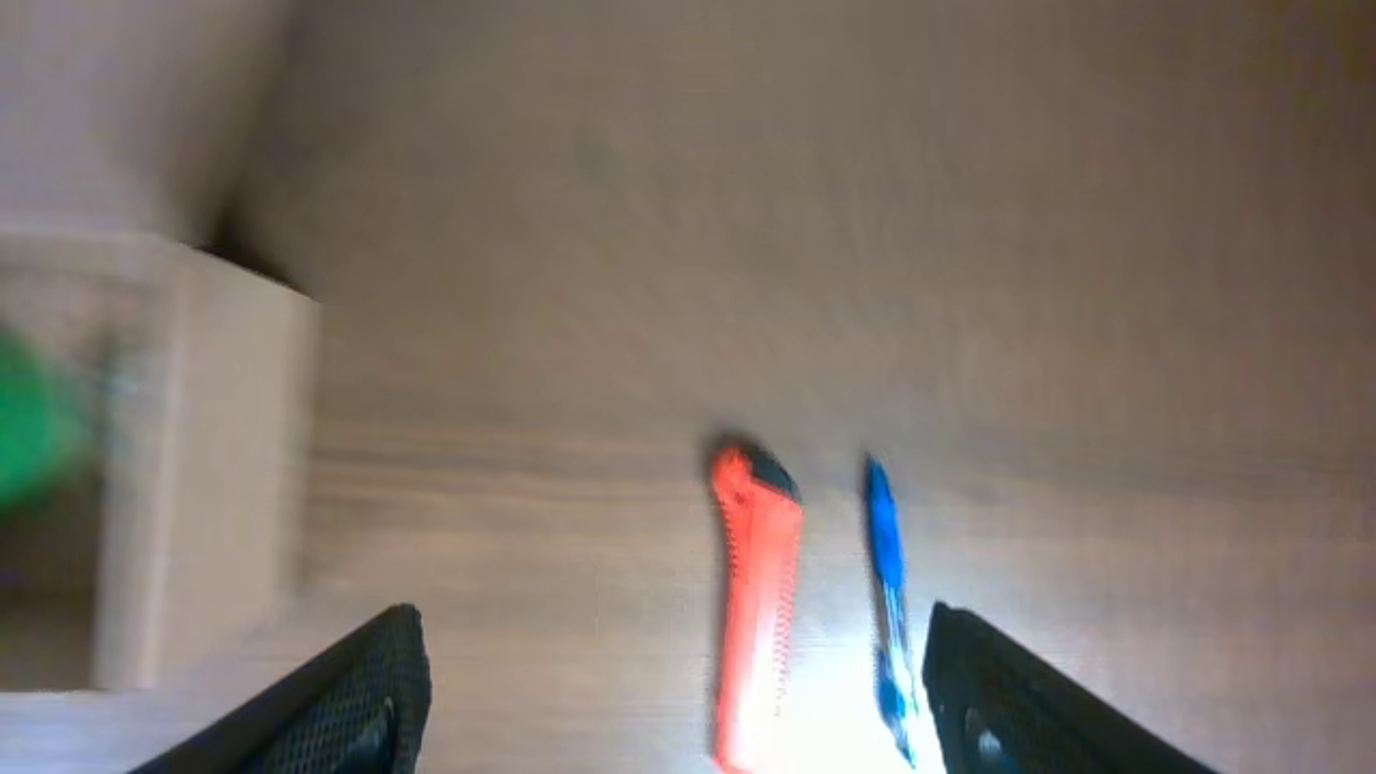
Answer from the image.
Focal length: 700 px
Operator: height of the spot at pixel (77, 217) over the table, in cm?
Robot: 9.9 centimeters
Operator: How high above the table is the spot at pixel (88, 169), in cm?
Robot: 9.3 centimeters
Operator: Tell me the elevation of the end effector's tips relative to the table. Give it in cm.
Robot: 22.6 centimeters
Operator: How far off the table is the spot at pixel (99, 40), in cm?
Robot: 7.3 centimeters
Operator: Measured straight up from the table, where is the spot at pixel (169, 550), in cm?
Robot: 9.3 centimeters
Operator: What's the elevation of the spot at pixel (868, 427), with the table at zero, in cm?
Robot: 0.0 centimeters
